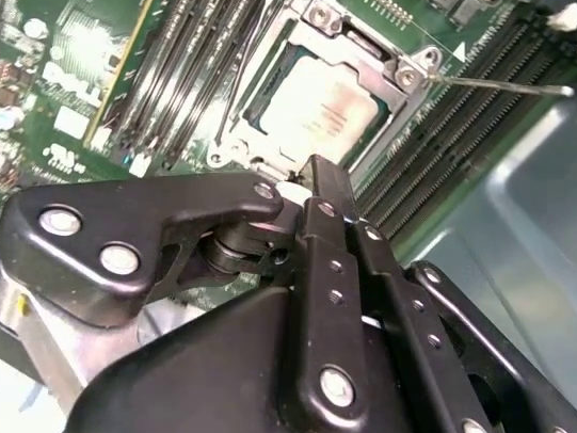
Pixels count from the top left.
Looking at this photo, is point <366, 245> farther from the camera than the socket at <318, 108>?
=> No
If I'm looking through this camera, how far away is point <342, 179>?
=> Approximately 15.3cm
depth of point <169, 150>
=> Approximately 20.3cm
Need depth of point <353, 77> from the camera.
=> Approximately 18.2cm
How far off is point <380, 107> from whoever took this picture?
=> Approximately 19.0cm
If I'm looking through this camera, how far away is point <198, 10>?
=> Approximately 17.1cm
